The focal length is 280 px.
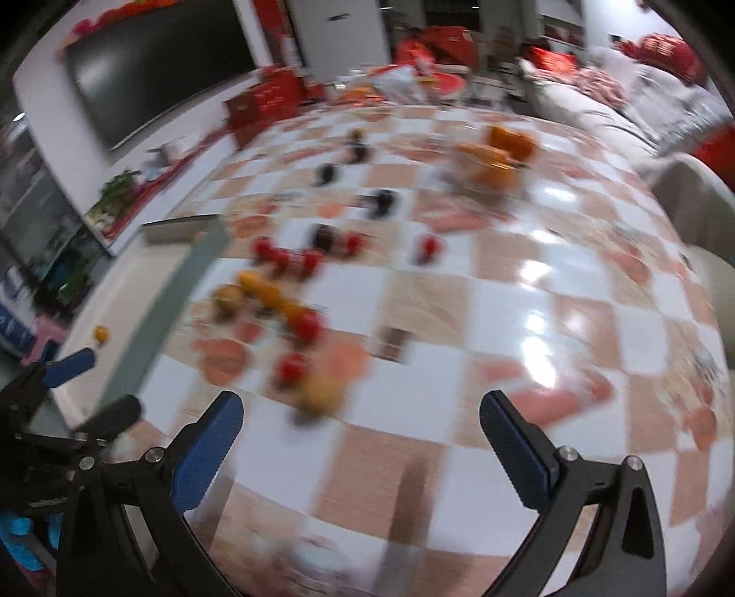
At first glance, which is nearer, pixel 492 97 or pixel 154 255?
pixel 154 255

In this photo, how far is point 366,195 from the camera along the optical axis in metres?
0.290

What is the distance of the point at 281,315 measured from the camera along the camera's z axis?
21.7cm

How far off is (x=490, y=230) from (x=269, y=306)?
202 millimetres

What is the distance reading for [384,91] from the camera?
2.145 ft

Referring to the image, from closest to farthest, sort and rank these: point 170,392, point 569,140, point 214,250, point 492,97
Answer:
point 170,392 → point 214,250 → point 569,140 → point 492,97

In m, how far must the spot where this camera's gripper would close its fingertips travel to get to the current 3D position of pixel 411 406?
0.046

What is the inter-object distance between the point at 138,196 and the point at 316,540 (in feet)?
7.025

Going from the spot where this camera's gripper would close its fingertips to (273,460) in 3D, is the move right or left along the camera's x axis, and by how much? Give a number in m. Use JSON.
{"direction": "left", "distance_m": 0.055}

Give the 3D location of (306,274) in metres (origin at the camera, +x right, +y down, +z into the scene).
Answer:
(-0.046, -0.034, 0.237)

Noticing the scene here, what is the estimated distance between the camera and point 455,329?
0.597 ft

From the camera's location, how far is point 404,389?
16.6 cm

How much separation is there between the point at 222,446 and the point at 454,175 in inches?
12.22

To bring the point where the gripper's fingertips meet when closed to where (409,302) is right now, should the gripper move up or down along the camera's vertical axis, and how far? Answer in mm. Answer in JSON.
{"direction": "up", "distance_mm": 45}

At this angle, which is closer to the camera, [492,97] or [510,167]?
[510,167]

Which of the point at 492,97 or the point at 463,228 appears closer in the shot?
the point at 463,228

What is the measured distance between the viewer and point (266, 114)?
174.3 centimetres

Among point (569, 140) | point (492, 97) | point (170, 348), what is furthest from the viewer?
point (492, 97)

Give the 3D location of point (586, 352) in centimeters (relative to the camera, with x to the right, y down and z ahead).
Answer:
(15.8, 2.6, 15.0)

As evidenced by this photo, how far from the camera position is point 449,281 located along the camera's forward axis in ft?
0.674

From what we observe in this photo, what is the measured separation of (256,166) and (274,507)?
0.480 m

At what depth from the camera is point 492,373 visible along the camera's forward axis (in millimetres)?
160

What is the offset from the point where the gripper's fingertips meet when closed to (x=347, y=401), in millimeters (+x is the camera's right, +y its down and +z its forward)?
(-9, 18, 40)

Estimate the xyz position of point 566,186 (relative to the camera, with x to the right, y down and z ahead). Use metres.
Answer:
(0.254, -0.158, 0.254)

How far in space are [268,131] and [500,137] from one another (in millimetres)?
521

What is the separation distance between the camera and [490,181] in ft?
0.790

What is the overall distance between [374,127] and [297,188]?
216 millimetres
